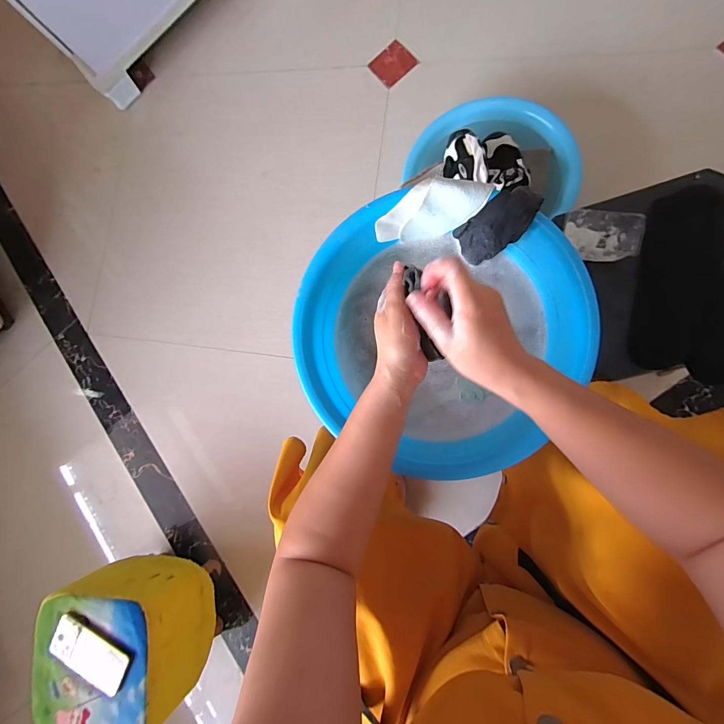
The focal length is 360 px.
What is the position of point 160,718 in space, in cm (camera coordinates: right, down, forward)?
(-36.9, 65.3, 66.6)

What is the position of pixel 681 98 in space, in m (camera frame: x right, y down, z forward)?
(0.685, -0.565, 0.778)

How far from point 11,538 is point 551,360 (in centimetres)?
161.8

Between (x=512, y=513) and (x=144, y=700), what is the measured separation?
2.406 feet

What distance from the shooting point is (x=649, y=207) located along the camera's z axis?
20.05 inches

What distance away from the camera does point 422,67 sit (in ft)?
2.981

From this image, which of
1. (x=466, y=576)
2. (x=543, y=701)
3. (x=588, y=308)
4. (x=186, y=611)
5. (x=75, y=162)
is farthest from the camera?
(x=75, y=162)

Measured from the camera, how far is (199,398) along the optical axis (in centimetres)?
94.9

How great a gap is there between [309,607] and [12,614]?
144.7 cm

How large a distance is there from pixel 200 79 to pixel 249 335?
779 mm

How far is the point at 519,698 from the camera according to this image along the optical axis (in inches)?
10.11

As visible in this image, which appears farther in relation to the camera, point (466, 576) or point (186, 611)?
point (186, 611)

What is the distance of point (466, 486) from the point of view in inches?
32.62

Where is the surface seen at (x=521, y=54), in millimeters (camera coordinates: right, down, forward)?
(380, -733, 866)

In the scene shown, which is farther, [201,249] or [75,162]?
[75,162]

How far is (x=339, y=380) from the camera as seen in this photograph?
0.526 meters

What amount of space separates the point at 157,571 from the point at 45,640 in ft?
0.663

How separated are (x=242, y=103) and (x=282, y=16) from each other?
0.236 m

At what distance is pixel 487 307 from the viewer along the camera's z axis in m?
0.310

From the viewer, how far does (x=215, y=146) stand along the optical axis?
1.034m

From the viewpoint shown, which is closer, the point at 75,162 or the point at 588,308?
the point at 588,308

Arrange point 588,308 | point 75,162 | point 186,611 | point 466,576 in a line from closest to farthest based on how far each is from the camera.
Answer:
point 588,308, point 466,576, point 186,611, point 75,162

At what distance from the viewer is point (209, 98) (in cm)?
105.4
